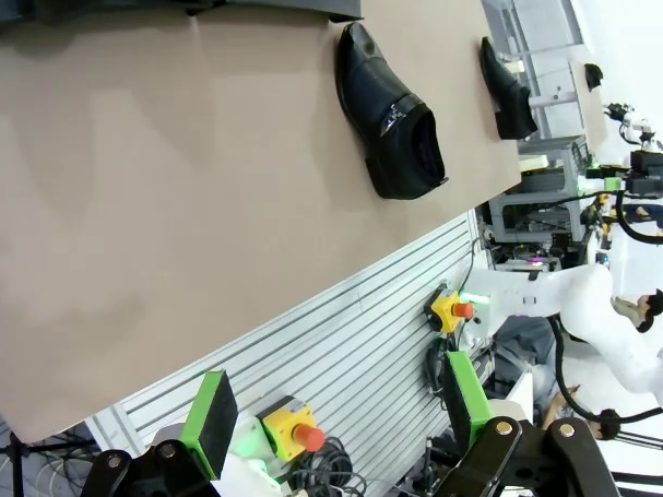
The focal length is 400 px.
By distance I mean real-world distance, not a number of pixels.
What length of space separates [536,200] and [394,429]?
2.135 meters

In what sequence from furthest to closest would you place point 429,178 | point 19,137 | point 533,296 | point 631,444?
1. point 631,444
2. point 533,296
3. point 429,178
4. point 19,137

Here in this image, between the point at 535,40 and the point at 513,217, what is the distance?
2.173 m

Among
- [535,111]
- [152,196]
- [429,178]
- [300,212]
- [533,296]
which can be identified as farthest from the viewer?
[535,111]

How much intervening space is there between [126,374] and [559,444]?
372mm

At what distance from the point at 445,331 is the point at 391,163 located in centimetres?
54.5

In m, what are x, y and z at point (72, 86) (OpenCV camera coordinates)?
(-0.244, -0.154, 0.298)

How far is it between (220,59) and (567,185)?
2340 millimetres

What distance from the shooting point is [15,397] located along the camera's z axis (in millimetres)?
259

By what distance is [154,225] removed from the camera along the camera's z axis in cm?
36.5

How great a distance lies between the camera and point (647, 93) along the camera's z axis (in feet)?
8.313

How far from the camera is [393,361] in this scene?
84.9cm

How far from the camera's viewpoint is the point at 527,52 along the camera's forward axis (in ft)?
11.228

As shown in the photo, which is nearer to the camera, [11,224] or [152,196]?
[11,224]

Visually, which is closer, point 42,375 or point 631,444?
point 42,375

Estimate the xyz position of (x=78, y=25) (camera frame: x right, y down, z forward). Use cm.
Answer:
(-25.0, -22.2, 29.2)

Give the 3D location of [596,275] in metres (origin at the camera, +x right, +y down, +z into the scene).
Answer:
(0.625, 0.060, 0.792)

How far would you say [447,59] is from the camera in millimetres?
752

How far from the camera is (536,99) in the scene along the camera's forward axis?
227.9 centimetres

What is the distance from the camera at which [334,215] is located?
53.1cm

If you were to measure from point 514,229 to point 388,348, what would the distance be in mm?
2266

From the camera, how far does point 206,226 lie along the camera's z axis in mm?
405
